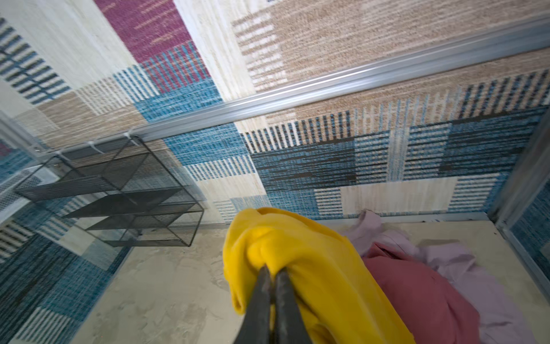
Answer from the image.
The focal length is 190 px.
Depth reading at the crumpled dusty-pink cloth at 417,300, in metres? Return JSON.
=> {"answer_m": 0.31}
Camera-to-pixel 436,173 range, in metres? Return JSON.
=> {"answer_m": 0.44}
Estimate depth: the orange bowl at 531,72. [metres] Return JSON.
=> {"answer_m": null}
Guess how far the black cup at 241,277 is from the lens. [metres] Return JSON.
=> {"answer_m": null}
